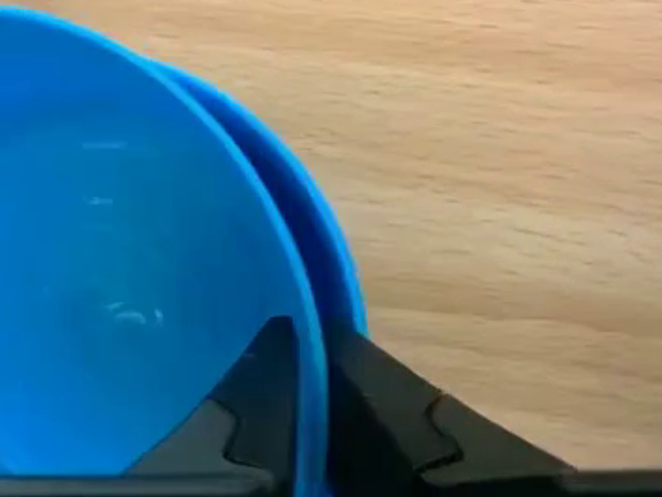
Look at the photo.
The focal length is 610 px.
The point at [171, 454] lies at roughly six centimetres from the camera.
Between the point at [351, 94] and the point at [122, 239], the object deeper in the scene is the point at [351, 94].
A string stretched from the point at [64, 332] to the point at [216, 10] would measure nine centimetres.
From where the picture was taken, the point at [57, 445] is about thirteen centimetres away.
